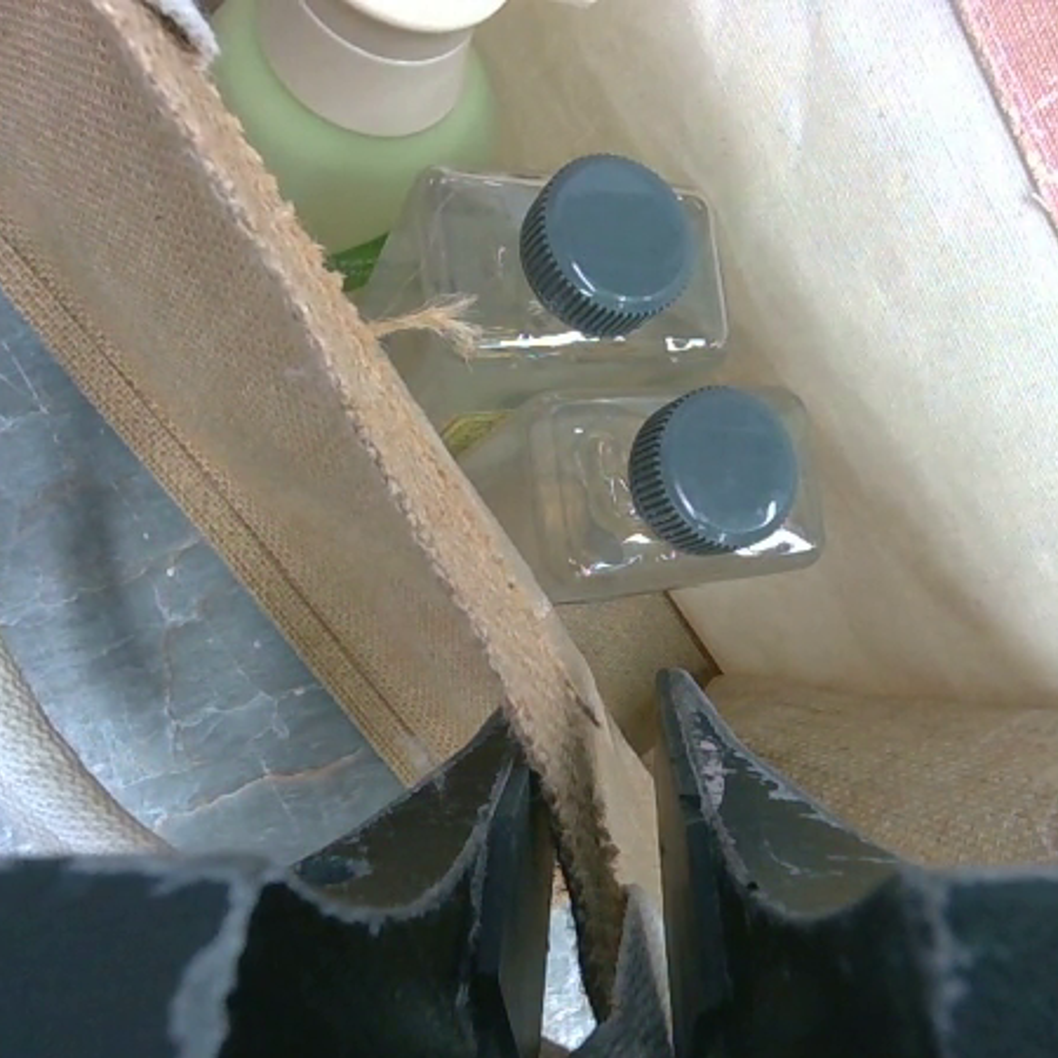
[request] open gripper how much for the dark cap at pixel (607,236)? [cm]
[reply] about 3.4 cm
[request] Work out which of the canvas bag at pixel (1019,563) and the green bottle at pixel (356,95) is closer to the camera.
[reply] the green bottle
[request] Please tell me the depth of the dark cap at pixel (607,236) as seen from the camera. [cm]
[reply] about 18.7 cm
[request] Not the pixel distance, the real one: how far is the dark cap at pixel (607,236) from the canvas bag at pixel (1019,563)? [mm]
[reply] about 134 mm
